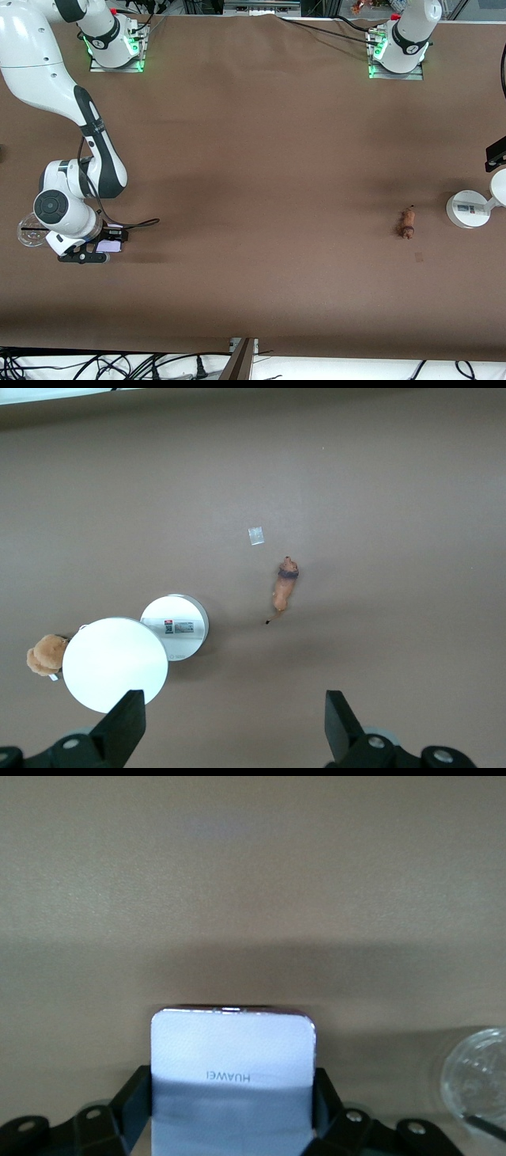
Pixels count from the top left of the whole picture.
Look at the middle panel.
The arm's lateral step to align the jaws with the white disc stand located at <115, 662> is 0.156 m to the left.
